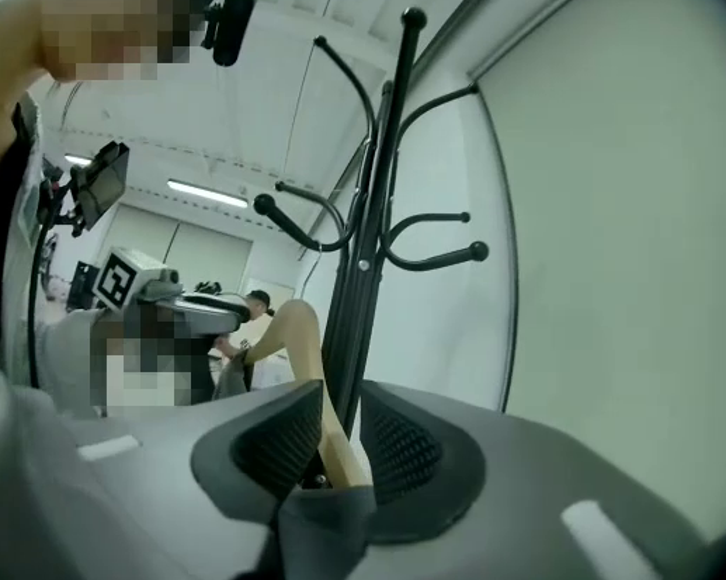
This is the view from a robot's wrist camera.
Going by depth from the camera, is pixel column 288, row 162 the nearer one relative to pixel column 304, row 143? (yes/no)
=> no
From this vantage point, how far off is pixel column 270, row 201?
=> 17.8 cm
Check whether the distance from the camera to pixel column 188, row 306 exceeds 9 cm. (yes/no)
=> yes
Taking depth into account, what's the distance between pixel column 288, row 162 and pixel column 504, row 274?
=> 246.7 cm
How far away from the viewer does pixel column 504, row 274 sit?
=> 53.8 cm
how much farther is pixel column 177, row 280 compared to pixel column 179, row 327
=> 4.0 cm
